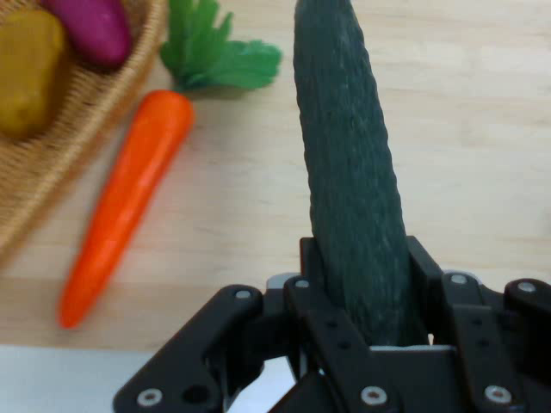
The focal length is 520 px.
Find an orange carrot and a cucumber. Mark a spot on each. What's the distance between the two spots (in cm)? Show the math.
Orange carrot: pixel (125, 207), depth ≈ 35.5 cm
Cucumber: pixel (349, 172), depth ≈ 17.3 cm
Difference across the image ≈ 12.8 cm
Depth difference = 35.5 - 17.3 = 18.2 cm
Distance = sqrt(difference across the image^2 + depth difference^2) = sqrt(12.8^2 + 18.2^2) = 22.3 cm
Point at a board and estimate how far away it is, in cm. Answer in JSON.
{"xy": [482, 128], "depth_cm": 42.5}
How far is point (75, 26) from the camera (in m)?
0.369
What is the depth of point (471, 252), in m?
0.390
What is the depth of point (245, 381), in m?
0.144
